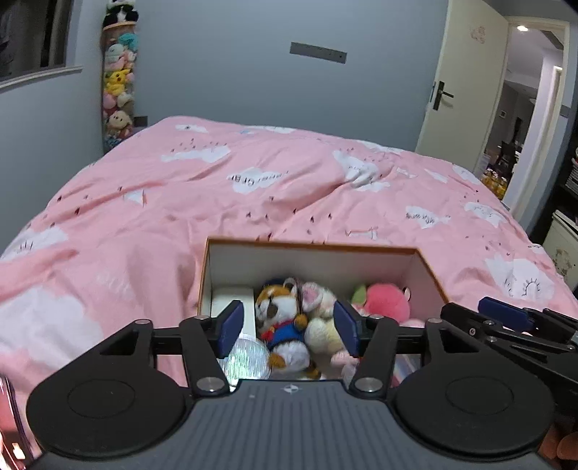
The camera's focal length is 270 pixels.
What is the distance between the camera and pixel (502, 290)? Give it in meters. Leave out the unit. Answer: 0.383
What's the depth to pixel (484, 337)? Give it in meters. Leave out the unit. Answer: 0.121
Could you estimate how far pixel (137, 218) is from the camera? Give it in meters. Leave out the unit. Answer: 0.390
What is the depth value of pixel (201, 133)? Give it in meters. Leave out the unit. Answer: 1.017
For my depth test, please say which of pixel (504, 307) and pixel (383, 372) is the farther object. Answer: pixel (504, 307)
How far away does pixel (492, 161) sit from the point where this was shot? Give it in meters. Leave out the unit. Answer: 3.524
